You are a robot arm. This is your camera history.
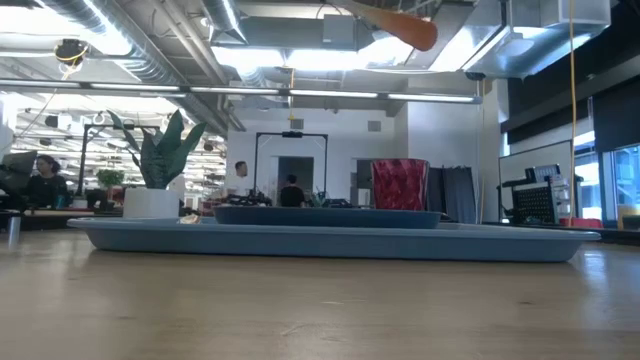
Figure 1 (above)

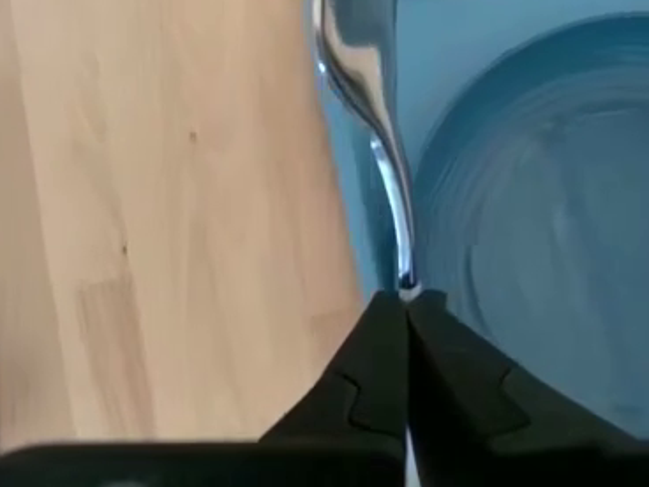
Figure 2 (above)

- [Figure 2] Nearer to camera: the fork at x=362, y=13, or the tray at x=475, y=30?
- The fork.
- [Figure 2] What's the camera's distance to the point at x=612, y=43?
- Looks like 29.0 centimeters.
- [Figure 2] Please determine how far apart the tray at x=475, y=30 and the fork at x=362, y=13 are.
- It's about 24.9 centimeters.
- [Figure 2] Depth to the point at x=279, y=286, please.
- About 31.7 centimeters.
